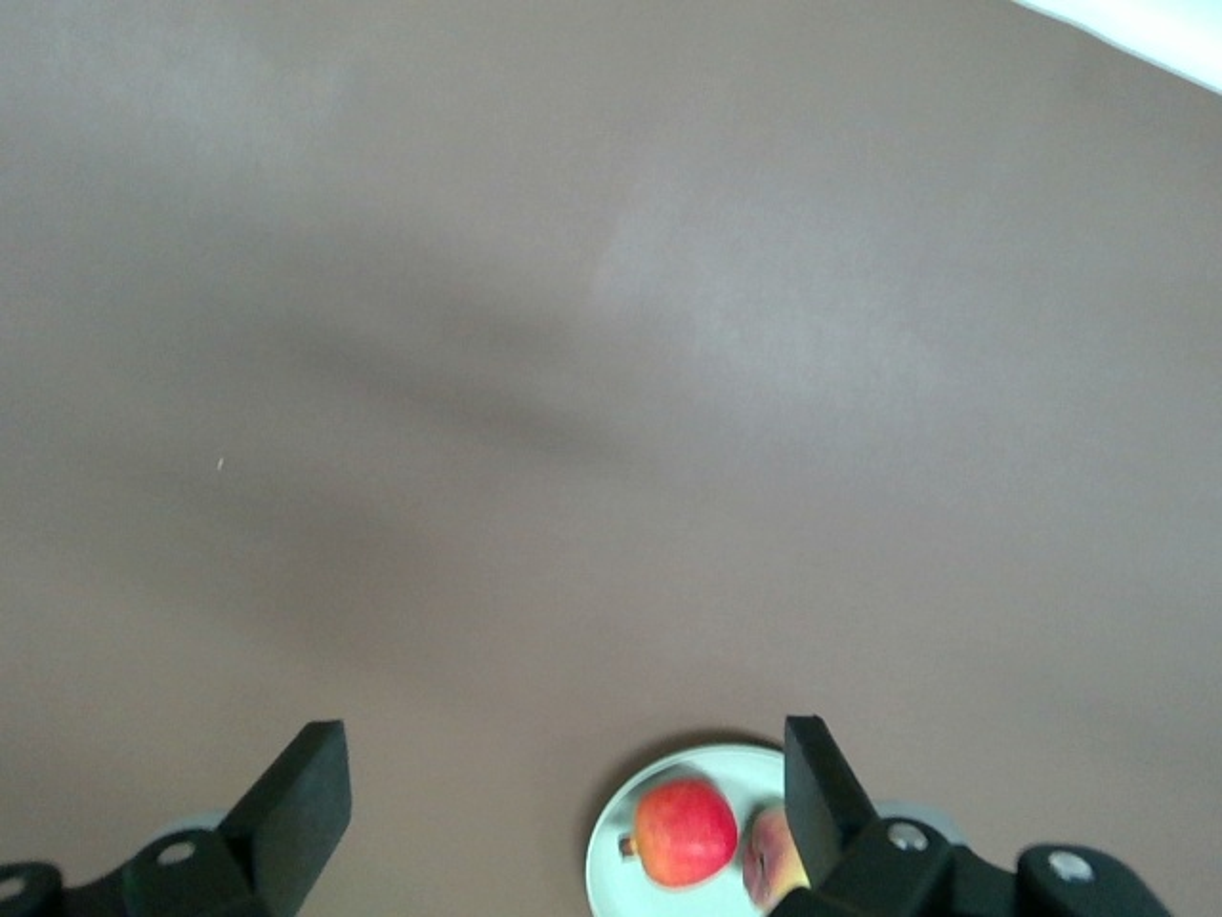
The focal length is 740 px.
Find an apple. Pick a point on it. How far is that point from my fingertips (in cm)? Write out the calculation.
Where the fingertips would meet: at (567, 730), depth ≈ 16.4 cm
Apple: at (684, 830), depth ≈ 50.2 cm
Forward = object depth − fingertip depth = 50.2 − 16.4 = 33.8 cm
Right of the fingertips ≈ 5.8 cm
Down from the fingertips ≈ 19.2 cm
Straight-line distance = √(forward² + right² + down²) = √(33.8² + 5.8² + 19.2²) = 39.3 cm
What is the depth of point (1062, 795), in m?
0.571
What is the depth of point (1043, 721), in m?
0.559
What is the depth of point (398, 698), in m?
0.584
